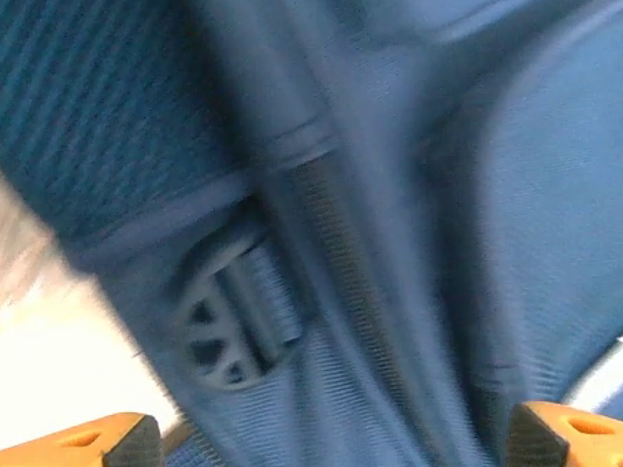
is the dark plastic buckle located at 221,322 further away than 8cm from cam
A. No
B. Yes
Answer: B.
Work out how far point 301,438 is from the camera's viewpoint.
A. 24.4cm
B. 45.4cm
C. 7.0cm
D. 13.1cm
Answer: D.
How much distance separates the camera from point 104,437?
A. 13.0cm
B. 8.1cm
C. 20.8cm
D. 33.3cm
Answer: B.
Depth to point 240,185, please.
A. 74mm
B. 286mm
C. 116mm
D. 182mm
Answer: C.
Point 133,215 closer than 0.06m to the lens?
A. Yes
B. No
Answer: B.
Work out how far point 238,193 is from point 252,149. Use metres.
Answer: 0.010m
